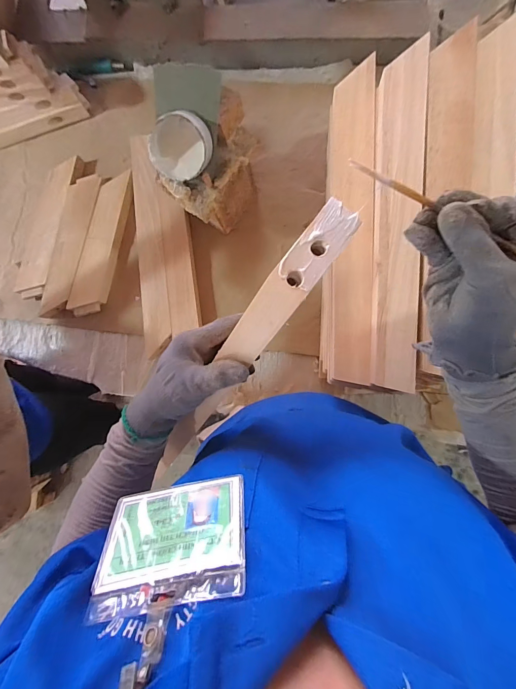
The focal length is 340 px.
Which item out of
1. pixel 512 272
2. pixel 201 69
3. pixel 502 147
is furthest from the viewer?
pixel 201 69

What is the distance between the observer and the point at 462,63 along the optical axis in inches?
16.46

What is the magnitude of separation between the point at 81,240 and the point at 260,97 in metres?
0.45

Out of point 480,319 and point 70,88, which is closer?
point 480,319

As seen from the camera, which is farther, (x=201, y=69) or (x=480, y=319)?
(x=201, y=69)

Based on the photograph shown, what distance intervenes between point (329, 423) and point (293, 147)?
1.802 feet

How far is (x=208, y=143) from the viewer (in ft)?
1.64

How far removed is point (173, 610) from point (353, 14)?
940 mm

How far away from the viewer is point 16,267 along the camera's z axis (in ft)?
2.28

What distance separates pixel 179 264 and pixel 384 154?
0.39 m

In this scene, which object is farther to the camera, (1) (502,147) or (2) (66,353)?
(2) (66,353)

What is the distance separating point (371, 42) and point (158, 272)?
58.0 cm

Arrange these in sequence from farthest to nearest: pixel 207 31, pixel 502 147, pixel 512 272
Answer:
pixel 207 31 → pixel 502 147 → pixel 512 272

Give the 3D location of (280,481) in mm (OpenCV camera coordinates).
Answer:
(17, 107, 266)

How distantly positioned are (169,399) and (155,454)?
84 millimetres

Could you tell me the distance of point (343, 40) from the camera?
635mm

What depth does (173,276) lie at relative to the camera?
25.52 inches

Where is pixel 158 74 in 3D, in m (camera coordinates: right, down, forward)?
(-0.133, -0.360, 0.454)

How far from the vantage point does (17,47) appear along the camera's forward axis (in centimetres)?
58.3

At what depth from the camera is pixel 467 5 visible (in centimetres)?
52.5

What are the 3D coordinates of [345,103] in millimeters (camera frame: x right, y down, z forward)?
(119, -328, 464)

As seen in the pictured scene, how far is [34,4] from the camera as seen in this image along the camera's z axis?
737 millimetres

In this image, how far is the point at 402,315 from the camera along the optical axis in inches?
15.97
